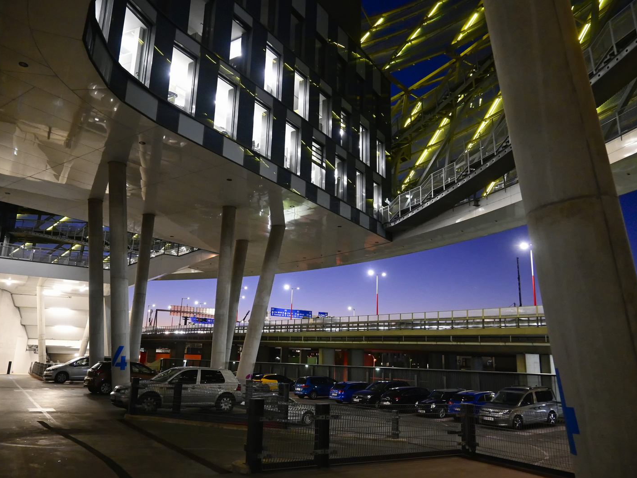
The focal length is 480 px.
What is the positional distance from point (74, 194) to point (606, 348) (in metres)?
29.1

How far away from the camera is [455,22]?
131 ft

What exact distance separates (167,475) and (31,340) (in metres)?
67.3

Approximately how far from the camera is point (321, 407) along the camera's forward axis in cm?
937

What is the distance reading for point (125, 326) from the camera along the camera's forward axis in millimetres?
22670

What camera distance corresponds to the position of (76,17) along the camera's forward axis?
1215cm

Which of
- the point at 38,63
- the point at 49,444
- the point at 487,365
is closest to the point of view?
the point at 49,444

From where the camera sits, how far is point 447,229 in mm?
30986

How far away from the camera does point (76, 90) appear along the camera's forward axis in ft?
52.5

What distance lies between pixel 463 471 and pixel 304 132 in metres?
22.0

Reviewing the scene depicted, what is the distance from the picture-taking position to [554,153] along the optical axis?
4.99 metres

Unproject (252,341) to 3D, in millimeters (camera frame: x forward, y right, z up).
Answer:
(29713, -4148, -6375)

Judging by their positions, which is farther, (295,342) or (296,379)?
(295,342)

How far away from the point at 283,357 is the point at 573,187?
215 feet

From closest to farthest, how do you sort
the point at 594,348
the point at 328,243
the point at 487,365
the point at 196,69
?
the point at 594,348 < the point at 196,69 < the point at 328,243 < the point at 487,365

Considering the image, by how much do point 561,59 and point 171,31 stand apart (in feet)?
61.4

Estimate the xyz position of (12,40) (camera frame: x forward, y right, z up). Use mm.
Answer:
(13183, -8488, 5501)

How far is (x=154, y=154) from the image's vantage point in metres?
21.0

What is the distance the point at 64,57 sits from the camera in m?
14.0

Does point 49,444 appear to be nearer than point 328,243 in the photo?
Yes

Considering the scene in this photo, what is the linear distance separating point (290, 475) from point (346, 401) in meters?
20.4

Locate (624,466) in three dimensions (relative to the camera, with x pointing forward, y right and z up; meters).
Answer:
(4.36, 2.80, -2.08)

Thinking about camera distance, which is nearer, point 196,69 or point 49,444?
point 49,444
